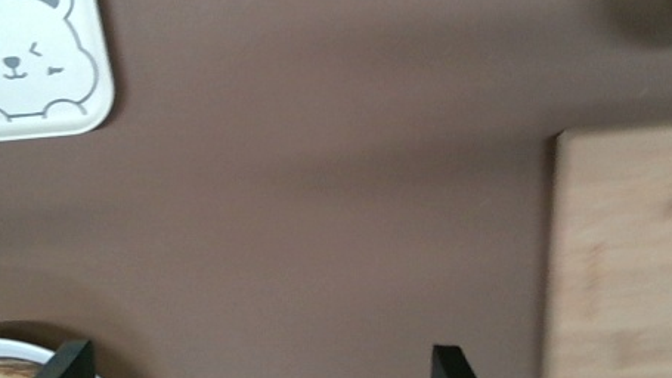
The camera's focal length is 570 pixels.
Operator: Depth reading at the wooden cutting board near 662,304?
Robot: Along the camera's viewing axis, the wooden cutting board near 662,304 is 18 inches out.
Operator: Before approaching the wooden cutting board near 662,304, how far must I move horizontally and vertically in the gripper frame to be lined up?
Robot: Aligning the claw with the wooden cutting board near 662,304 in the gripper's own frame takes 12 inches to the right and 4 inches down.
